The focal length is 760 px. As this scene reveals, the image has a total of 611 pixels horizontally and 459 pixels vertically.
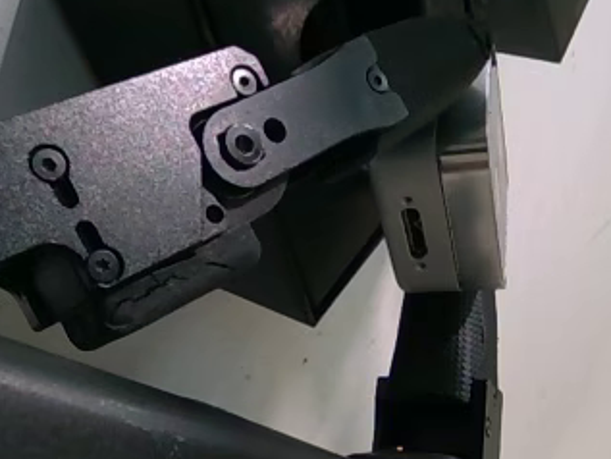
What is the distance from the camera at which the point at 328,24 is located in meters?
0.149

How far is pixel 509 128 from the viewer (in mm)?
351

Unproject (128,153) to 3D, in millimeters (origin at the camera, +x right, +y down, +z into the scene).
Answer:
(-20, -9, 87)

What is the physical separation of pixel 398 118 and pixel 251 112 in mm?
25

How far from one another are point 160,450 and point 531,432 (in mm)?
574

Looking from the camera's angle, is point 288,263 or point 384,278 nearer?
point 288,263

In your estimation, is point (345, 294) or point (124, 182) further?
point (345, 294)

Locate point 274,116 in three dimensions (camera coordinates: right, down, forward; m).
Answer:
(-0.004, -0.014, 0.098)

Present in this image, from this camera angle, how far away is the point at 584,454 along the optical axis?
3.102 feet

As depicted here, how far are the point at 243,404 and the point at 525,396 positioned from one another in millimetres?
350

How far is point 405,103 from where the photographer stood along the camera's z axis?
0.114 m

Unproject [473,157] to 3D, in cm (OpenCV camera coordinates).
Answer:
(2.9, -1.2, 13.2)

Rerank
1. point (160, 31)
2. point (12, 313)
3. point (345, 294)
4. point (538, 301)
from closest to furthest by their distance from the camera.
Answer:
point (160, 31) < point (12, 313) < point (345, 294) < point (538, 301)

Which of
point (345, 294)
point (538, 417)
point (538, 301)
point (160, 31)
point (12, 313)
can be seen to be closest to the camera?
point (160, 31)

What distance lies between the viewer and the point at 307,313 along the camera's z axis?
0.563 ft

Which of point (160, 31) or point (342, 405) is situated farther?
point (342, 405)

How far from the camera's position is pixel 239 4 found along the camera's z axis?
128mm

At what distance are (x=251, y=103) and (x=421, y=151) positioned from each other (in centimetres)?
4.6

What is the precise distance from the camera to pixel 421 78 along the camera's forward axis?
0.386 ft

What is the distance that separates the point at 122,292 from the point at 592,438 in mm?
990

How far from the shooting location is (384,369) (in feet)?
1.030

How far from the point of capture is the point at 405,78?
11.5cm
